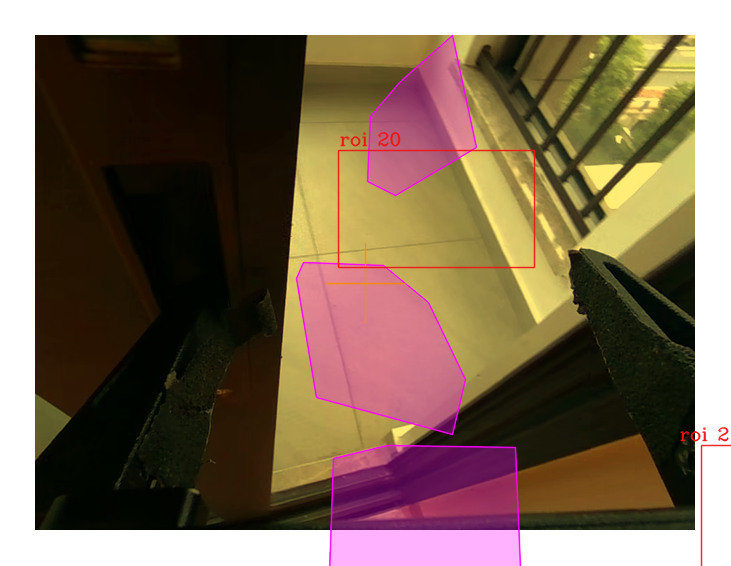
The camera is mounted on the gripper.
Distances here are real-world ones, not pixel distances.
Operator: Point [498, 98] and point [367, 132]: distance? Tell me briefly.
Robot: Approximately 0.49 m.
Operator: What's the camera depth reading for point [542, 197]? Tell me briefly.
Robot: Looks like 1.34 m.
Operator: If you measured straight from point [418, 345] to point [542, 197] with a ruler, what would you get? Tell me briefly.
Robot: That's roughly 0.59 m.
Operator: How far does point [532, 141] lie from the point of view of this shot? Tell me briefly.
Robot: It's roughly 1.42 m from the lens.
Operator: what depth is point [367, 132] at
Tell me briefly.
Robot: Its depth is about 1.68 m.
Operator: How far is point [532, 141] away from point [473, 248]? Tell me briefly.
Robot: Best guess: 0.40 m.
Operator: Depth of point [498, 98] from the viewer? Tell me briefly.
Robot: 1.52 m from the camera.
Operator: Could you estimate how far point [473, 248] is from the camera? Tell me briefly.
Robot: It's roughly 1.55 m from the lens.
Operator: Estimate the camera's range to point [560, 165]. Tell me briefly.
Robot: Roughly 1.38 m.
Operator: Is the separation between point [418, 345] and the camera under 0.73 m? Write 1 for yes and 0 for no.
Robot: 0
